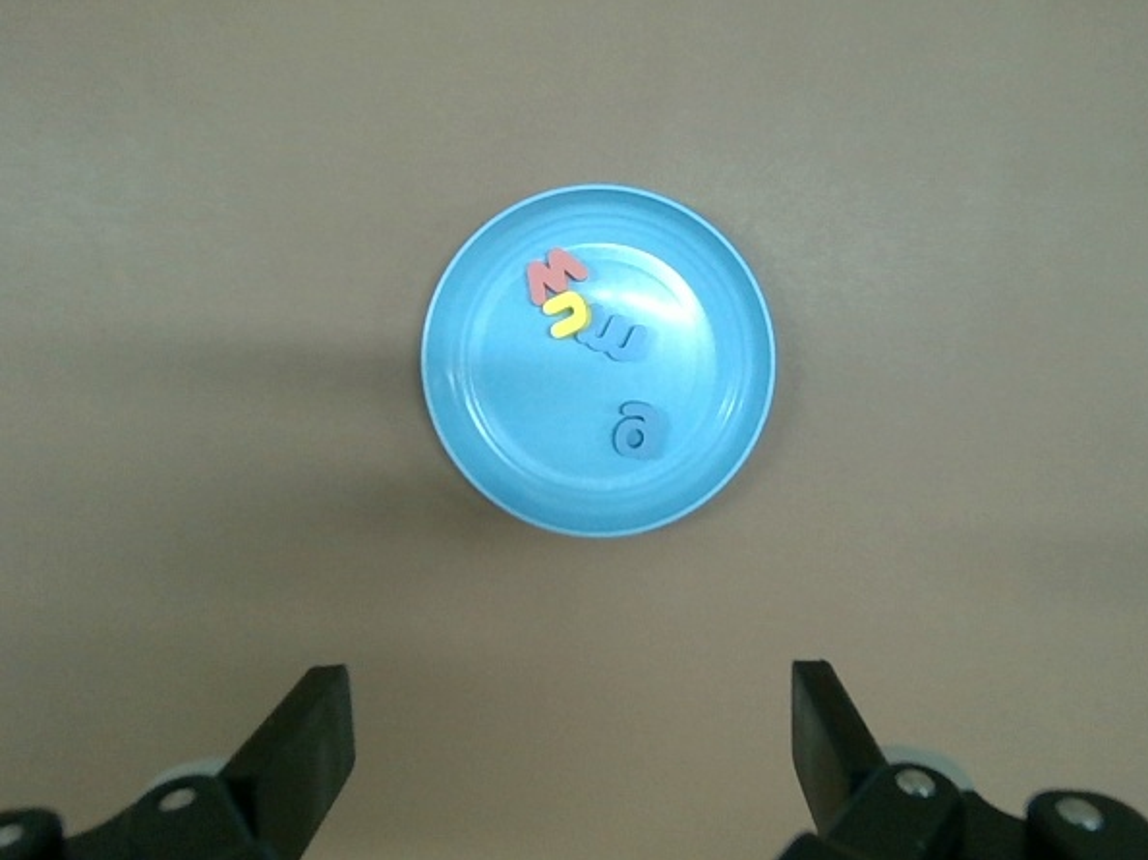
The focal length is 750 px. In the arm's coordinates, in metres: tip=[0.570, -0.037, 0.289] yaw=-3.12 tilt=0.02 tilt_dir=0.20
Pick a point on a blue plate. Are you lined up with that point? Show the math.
Blue plate: at (603, 428)
Where the gripper would land: (607, 445)
Error right in the image ~ -0.002 m
Error up in the image ~ 0.011 m
Image right, in the arm's axes = (cos(yaw), sin(yaw)) = (cos(-3.12), sin(-3.12)) = (-1.000, -0.022)
Image up, in the arm's axes = (-sin(yaw), cos(yaw)) = (0.022, -1.000)
Move = error right * image right + error up * image up = -0.002 * (-1.000, -0.022) + 0.011 * (0.022, -1.000) = (0.002, -0.011) m
Goal = tip + move = (0.570, -0.037) + (0.002, -0.011) = (0.572, -0.048) m
Length of the move = sqrt(0.002**2 + (-0.011)**2) = 0.011 m
Lined up (within 0.02 m)? 0.011 < 0.02, so yes
